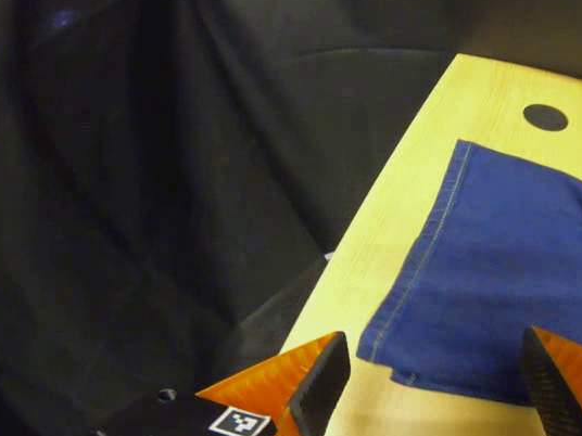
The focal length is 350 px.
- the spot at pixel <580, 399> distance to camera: 5.9 centimeters
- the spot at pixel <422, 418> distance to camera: 15.8 centimeters
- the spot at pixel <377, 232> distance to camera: 25.2 centimeters
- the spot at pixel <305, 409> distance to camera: 9.6 centimeters
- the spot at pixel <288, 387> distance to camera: 10.2 centimeters
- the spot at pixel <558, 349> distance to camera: 8.9 centimeters
